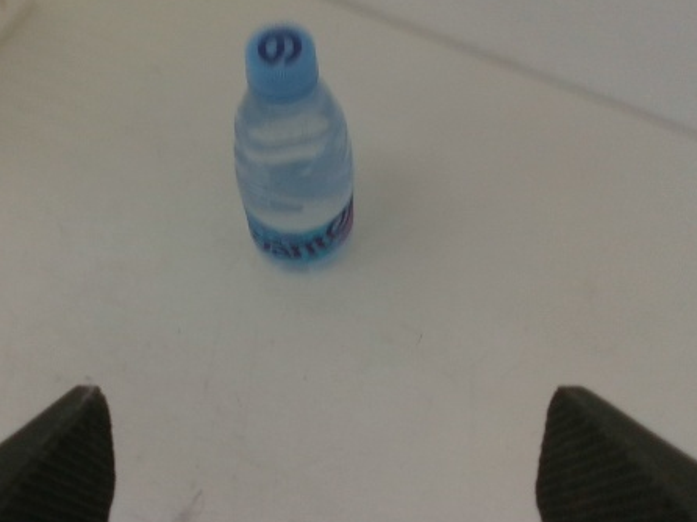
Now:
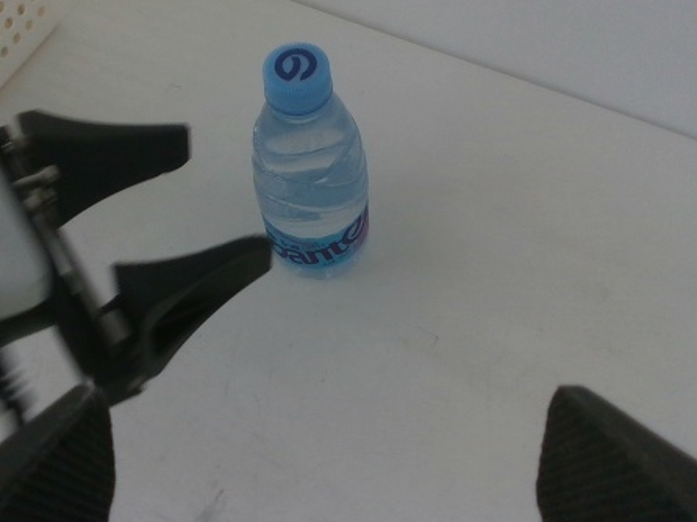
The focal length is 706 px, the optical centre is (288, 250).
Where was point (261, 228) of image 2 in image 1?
[243, 220]
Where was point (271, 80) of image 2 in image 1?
[254, 63]
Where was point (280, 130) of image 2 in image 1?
[263, 118]
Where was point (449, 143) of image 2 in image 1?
[437, 133]
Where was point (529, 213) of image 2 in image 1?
[517, 207]
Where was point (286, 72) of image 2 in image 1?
[270, 55]
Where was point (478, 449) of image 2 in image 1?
[462, 450]
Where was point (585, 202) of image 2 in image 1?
[574, 197]
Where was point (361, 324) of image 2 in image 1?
[344, 319]
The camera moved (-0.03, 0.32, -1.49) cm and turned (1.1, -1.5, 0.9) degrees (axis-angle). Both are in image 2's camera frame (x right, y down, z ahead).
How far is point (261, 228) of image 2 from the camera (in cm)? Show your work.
Match in image 1: (243, 220)
Lens distortion: small
With the camera's turn undone = (243, 220) rotated by (-1.1, 1.5, -0.9) degrees = (261, 234)
Parallax in y = 234 - 228 = 6 px, too small to triangulate
Depth by eye ~ 47.6 cm
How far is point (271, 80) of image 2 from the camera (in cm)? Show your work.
Match in image 1: (254, 63)
Lens distortion: small
With the camera's turn undone = (254, 63) rotated by (-1.1, 1.5, -0.9) degrees = (270, 78)
Parallax in y = 78 - 80 = -2 px, too small to triangulate
Depth by eye ~ 30.6 cm
